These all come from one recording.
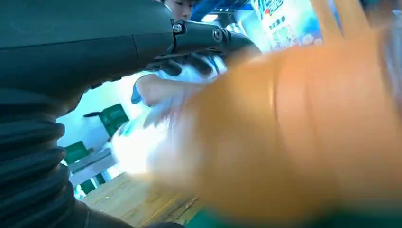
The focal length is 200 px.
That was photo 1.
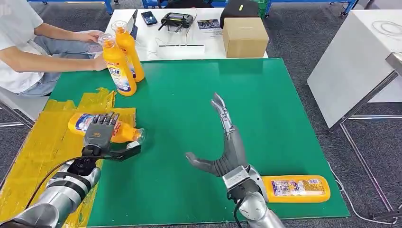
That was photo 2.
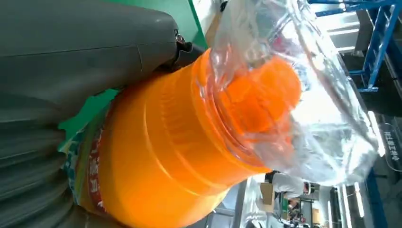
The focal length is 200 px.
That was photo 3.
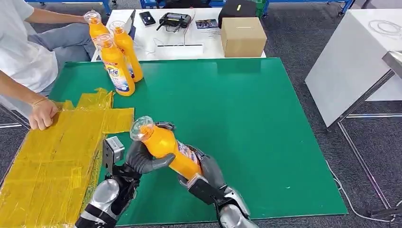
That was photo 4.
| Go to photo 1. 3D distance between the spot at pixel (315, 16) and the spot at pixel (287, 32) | 0.04 m |
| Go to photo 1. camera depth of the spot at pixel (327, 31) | 0.24 m |
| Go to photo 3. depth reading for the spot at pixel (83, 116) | 0.30 m |
